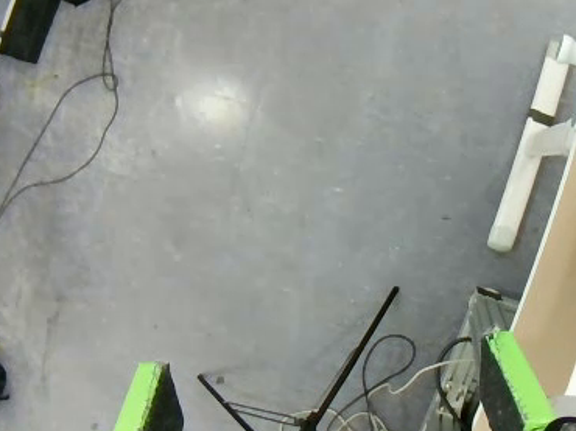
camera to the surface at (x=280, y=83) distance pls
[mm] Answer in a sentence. In this image, the depth of the surface at (x=280, y=83) is roughly 1386 mm.
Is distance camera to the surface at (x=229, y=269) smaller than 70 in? Yep.
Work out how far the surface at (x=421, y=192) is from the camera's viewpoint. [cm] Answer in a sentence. The depth of the surface at (x=421, y=192) is 131.9 cm.
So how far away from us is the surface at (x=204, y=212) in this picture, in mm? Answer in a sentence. From where the picture was taken, the surface at (x=204, y=212) is about 1476 mm away.
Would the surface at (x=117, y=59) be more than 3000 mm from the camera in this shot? Nope.
